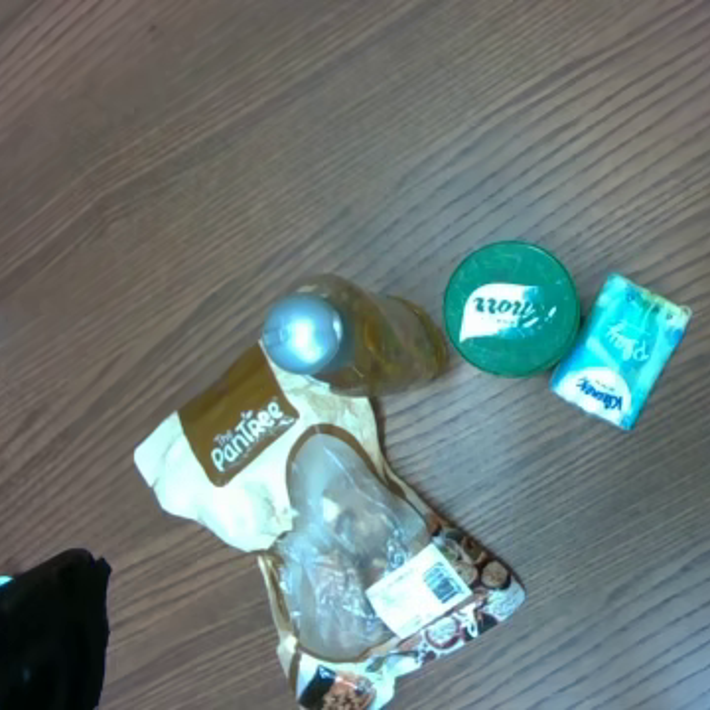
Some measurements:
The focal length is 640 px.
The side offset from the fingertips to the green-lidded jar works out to 3.1cm right.
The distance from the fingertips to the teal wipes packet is 27.3cm.
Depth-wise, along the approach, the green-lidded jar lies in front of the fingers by 20.9cm.
